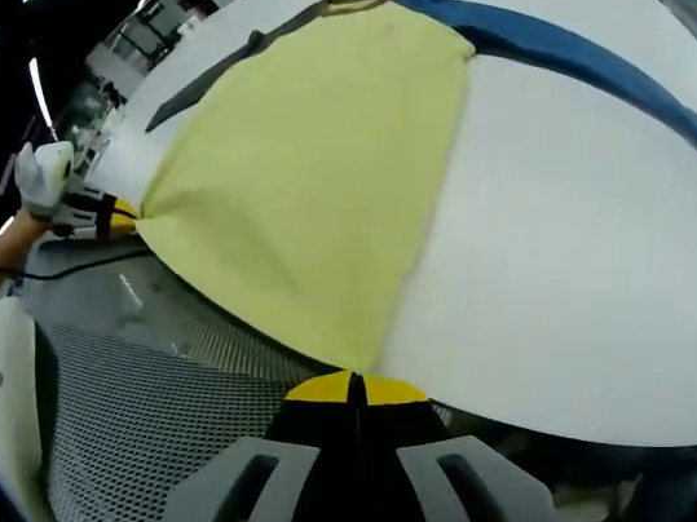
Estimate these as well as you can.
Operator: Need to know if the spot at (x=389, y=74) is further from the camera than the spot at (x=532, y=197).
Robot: Yep
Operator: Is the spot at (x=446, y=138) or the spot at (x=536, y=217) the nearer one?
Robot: The spot at (x=536, y=217)
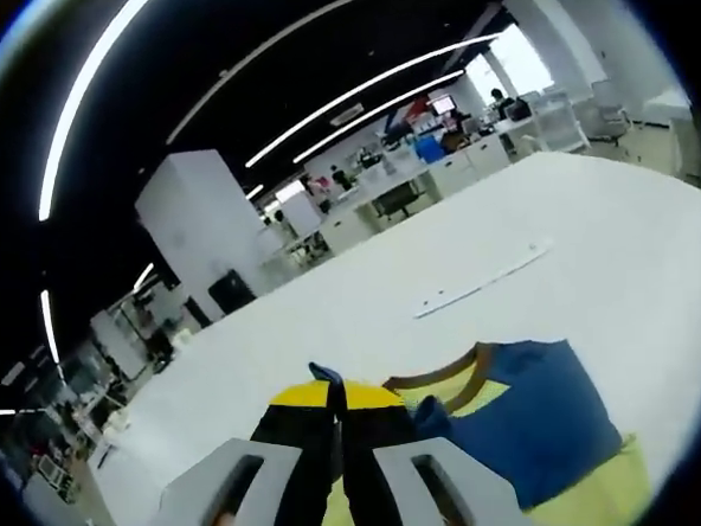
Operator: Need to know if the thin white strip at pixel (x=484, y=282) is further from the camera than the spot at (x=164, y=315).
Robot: Nope
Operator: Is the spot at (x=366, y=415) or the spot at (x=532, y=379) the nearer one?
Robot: The spot at (x=366, y=415)
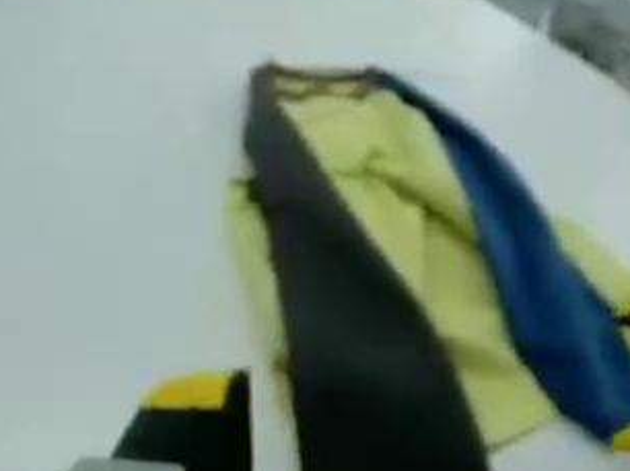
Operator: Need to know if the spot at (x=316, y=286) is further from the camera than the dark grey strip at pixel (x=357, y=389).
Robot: Yep
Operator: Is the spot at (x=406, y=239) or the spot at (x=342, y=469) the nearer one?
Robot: The spot at (x=342, y=469)
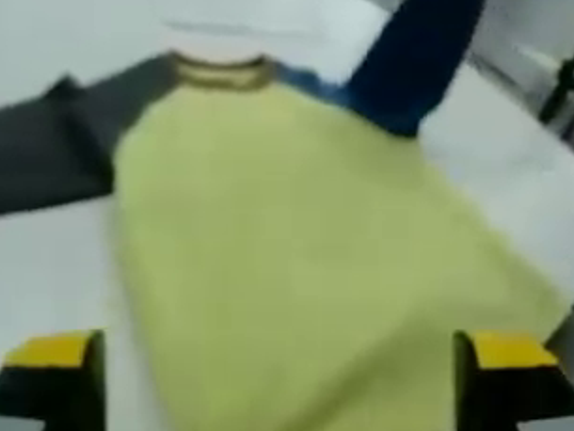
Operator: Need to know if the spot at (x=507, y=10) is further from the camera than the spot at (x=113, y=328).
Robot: Yep
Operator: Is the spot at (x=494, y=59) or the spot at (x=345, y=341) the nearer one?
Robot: The spot at (x=345, y=341)
